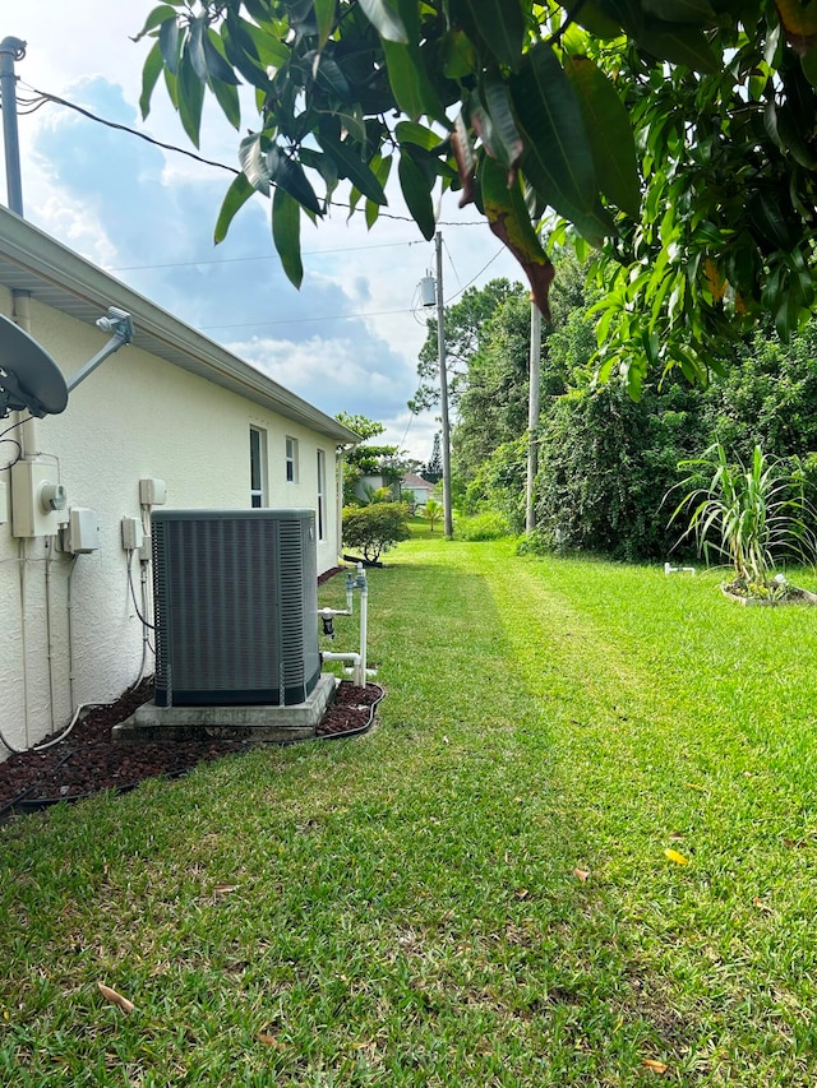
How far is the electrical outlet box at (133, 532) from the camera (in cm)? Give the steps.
Edges: (132, 516), (132, 551)
Physical size ≈ 24.7 cm
Size in pixels = 551 − 516 = 35 px
Focal length ≈ 650 px
Distance from the camera = focal length × physical size ÷ size in pixels = 650 × 24.7 ÷ 35 = 458.7 cm
